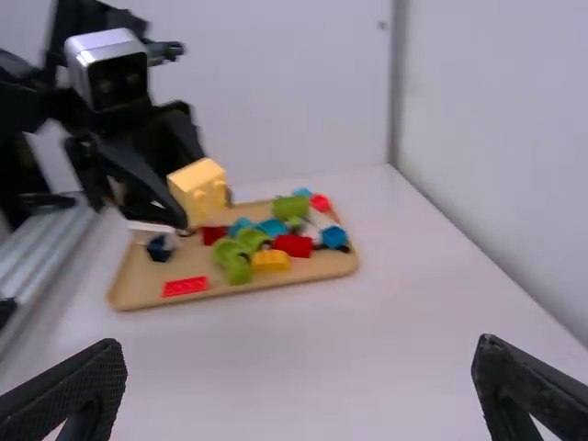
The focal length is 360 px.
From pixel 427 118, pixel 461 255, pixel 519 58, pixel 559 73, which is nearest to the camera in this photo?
pixel 559 73

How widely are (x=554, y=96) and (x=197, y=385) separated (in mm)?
539

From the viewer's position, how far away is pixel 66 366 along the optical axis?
7.5cm

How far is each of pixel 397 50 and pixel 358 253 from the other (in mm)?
490

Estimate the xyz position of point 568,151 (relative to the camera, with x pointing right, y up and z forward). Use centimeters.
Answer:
(32.1, 8.7, 42.0)

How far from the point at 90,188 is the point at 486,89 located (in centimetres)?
55.5

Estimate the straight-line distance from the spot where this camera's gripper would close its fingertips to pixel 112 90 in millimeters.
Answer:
222

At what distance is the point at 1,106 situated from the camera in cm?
27.5

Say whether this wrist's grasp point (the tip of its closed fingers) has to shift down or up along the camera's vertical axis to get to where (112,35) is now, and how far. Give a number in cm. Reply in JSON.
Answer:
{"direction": "up", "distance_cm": 15.1}

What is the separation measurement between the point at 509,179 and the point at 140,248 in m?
0.616

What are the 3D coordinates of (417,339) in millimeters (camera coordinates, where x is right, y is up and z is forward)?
(146, -136, 427)

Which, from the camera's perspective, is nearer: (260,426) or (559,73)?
(260,426)

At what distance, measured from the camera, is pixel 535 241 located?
1.594 ft

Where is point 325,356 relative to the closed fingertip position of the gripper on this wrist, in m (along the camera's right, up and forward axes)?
(0.035, -0.118, 0.323)

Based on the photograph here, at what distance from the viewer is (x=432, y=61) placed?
685 mm

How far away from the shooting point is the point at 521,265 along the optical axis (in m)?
0.516

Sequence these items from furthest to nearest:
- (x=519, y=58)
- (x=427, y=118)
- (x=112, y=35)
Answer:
(x=427, y=118), (x=519, y=58), (x=112, y=35)

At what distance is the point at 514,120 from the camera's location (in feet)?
1.630

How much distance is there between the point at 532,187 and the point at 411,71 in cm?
41.2

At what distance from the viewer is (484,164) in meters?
0.572

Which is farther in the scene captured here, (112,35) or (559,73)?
(559,73)

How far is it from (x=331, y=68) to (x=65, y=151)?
65.4cm

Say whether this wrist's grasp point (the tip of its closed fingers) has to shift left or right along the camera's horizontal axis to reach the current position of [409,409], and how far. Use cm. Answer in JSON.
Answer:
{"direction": "right", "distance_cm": 11.2}

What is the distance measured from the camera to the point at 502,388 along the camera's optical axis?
0.267ft

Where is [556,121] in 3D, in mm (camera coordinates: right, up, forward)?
(316, 125, 431)

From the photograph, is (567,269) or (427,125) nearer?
(567,269)

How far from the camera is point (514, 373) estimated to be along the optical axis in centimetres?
7.6
